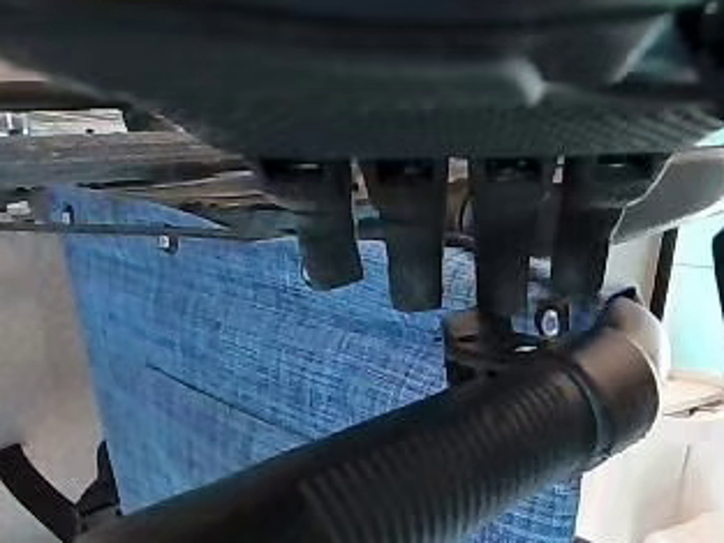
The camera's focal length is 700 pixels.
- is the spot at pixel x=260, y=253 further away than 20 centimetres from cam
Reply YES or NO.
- YES.
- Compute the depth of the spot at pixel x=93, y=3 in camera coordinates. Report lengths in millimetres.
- 55 millimetres.
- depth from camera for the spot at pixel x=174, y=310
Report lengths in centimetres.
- 41.7 centimetres.
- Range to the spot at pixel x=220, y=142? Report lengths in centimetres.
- 8.5 centimetres.
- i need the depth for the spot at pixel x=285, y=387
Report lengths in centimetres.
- 34.2 centimetres.
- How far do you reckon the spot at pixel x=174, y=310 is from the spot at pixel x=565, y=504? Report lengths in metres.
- 0.270 metres.
